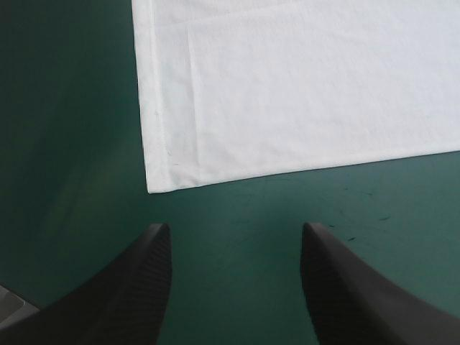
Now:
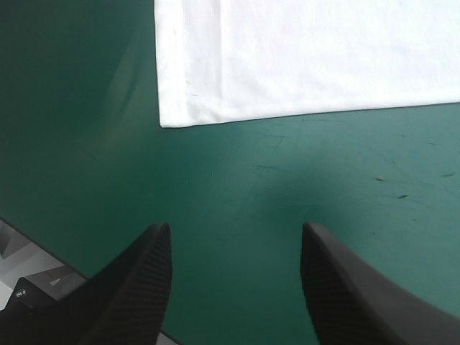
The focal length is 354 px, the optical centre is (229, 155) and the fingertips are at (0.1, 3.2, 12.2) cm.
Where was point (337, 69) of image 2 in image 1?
[289, 138]
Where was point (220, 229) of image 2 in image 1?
[204, 279]
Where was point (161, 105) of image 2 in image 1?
[147, 174]
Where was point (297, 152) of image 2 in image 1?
[264, 207]
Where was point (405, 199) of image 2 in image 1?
[353, 241]
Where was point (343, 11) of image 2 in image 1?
[290, 93]
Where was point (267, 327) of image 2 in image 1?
out of view
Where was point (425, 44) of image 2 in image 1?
[357, 116]
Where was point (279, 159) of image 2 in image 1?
[250, 214]
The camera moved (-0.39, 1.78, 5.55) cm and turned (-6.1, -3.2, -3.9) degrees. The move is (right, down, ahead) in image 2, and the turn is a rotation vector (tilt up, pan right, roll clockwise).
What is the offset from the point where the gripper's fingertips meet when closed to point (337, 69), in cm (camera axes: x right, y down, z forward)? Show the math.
Same point in image 1: (289, 138)
Lens distortion: small
Without the rotation = (289, 138) rotated by (6.1, 3.2, 3.9) degrees = (313, 104)
Shift in y = 104 − 69 = 35 px
Pixels from centre = 104 − 155 = -51 px
Depth = (focal length × move down − pixels from centre × move ahead) / shift = (354 × 1.78 − (-51) × 5.55) / 35 = (630.12 − (-283.05)) / 35 = 913.17 / 35 = 26.1 cm
Right of the camera = (x − centre x) × depth / focal length = (337 − 229) × 26.1 / 354 = 8.0 cm
Down from the camera = (y − centre y) × depth / focal length = (69 − 155) × 26.1 / 354 = -6.3 cm
From the fingertips = (right, down, depth) − fingertips = (8.0, -6.3, 26.1) − (0.1, 3.2, 12.2) = (7.9, -9.5, 13.9) cm
Would the fingertips close on that exact spot? no
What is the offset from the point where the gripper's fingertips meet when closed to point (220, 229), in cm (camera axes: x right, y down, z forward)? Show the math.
Same point in image 1: (204, 279)
Lens distortion: small
Without the rotation = (204, 279) rotated by (6.1, 3.2, 3.9) degrees = (217, 237)
Shift in y = 237 − 229 = 8 px, too small to triangulate
Depth ≈ 27.7 cm
Right of the camera = (x − centre x) × depth / focal length = (220 − 229) × 27.7 / 354 = -0.7 cm
Down from the camera = (y − centre y) × depth / focal length = (229 − 155) × 27.7 / 354 = 5.8 cm
From the fingertips = (right, down, depth) − fingertips = (-0.7, 5.8, 27.7) − (0.1, 3.2, 12.2) = (-0.8, 2.6, 15.5) cm
Would the fingertips close on that exact spot? no
